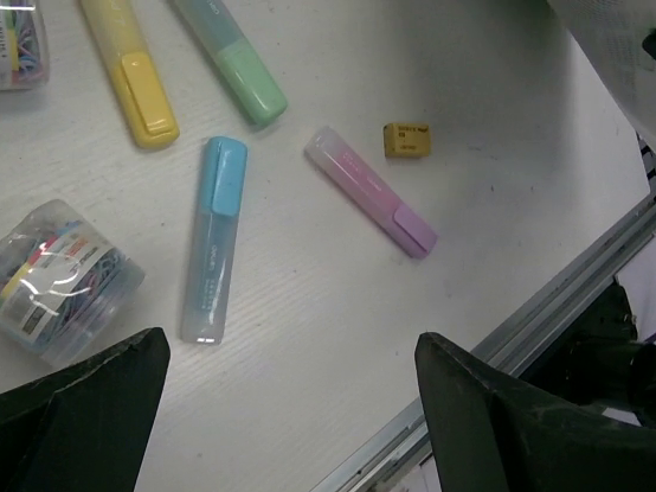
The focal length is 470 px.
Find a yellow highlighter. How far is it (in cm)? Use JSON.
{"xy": [132, 71], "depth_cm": 23.2}
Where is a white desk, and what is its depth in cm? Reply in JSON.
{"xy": [327, 344], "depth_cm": 31.2}
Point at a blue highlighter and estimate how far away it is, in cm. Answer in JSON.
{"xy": [211, 237], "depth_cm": 25.8}
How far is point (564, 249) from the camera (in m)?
0.431
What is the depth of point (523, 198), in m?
0.400
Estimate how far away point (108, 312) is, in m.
0.201
